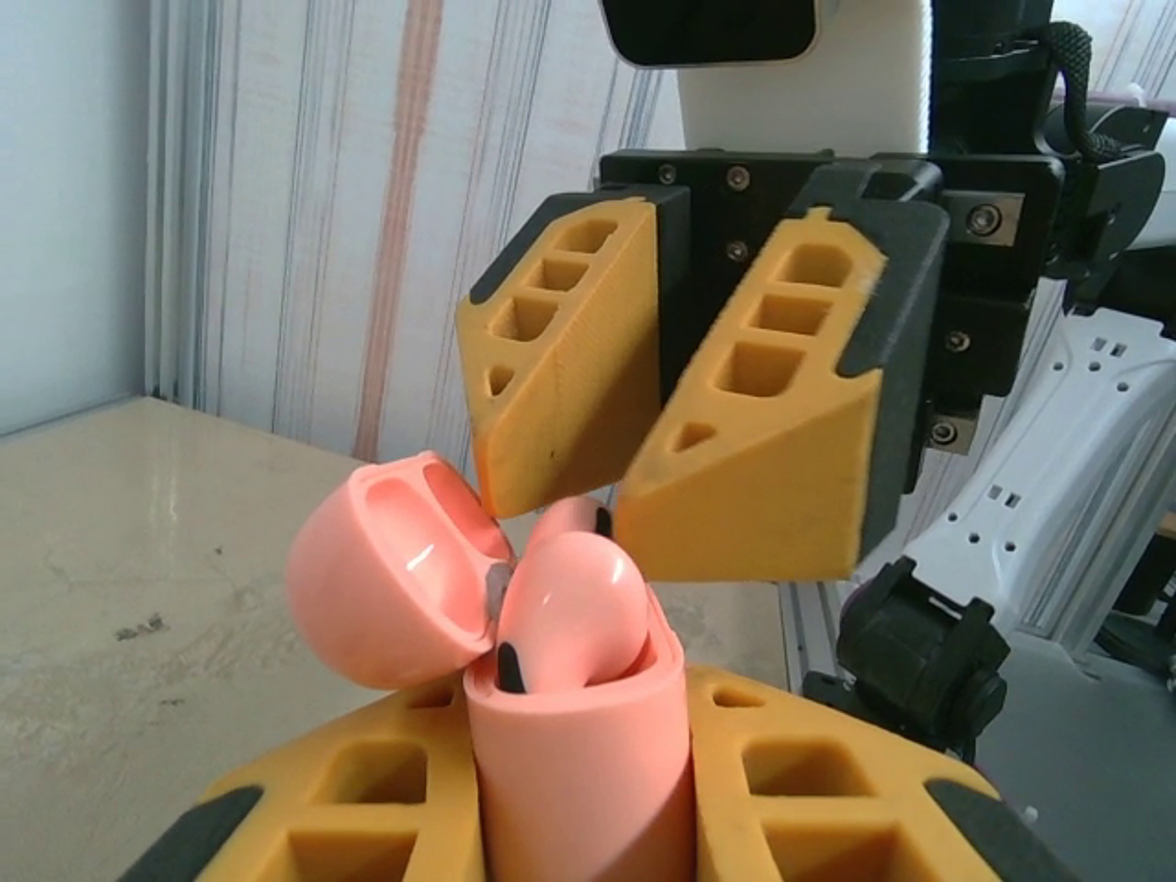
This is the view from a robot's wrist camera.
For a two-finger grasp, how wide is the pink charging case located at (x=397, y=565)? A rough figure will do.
2 cm
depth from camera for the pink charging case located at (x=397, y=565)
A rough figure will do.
6 cm
